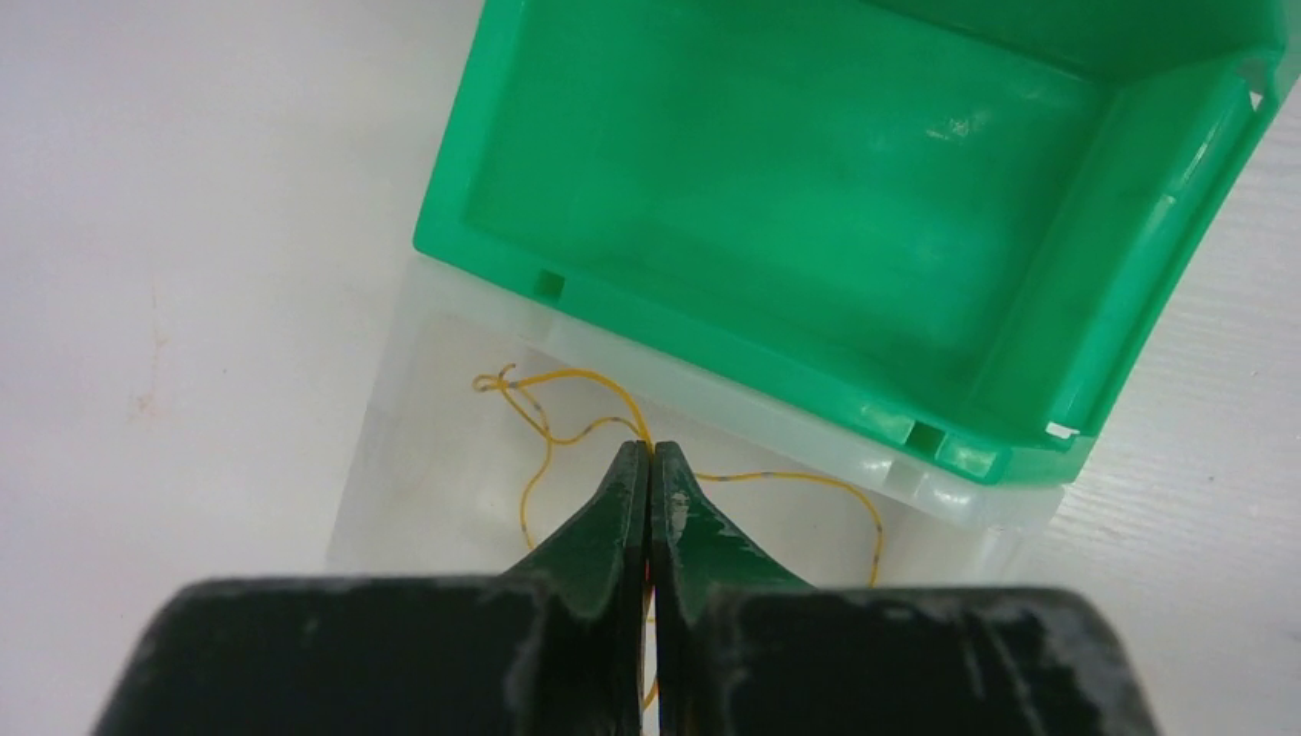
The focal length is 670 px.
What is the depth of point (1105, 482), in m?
0.212
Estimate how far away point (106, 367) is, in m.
0.271
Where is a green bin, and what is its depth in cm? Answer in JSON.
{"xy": [873, 198], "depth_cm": 20.8}
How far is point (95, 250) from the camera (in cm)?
26.2
